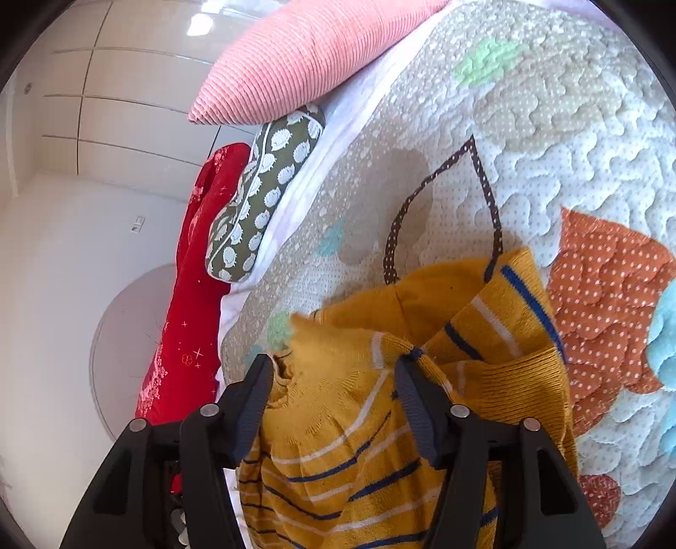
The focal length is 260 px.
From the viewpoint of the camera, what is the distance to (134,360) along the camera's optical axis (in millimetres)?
1190

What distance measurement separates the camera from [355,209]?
0.256 metres

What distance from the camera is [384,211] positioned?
0.217 meters

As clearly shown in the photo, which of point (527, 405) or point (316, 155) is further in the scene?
point (316, 155)

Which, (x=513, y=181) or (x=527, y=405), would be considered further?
(x=513, y=181)

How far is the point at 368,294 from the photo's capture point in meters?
0.191

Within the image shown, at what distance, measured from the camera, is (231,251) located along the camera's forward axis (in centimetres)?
50.4

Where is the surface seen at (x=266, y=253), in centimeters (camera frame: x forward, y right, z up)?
(47.8, -12.7, 7.1)

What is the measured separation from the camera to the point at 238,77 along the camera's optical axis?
7.56 inches

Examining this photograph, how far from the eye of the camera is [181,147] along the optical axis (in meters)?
1.581

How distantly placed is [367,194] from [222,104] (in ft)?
0.614

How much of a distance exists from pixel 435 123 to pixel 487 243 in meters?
0.121

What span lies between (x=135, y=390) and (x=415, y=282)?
164.9 centimetres

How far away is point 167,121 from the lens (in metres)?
1.342

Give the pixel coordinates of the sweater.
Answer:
(380, 422)

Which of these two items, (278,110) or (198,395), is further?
(198,395)

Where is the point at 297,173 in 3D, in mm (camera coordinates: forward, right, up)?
(441, -66, 216)

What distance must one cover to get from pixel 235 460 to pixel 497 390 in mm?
119
